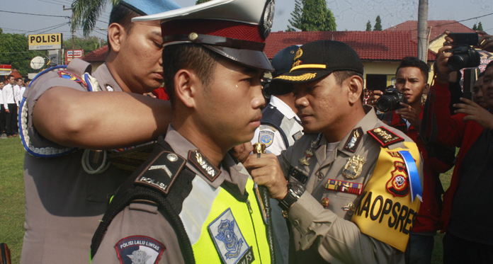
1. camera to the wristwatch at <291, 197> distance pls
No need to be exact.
Approximately 3 feet.
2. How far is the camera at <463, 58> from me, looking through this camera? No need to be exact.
It's 5 feet away.
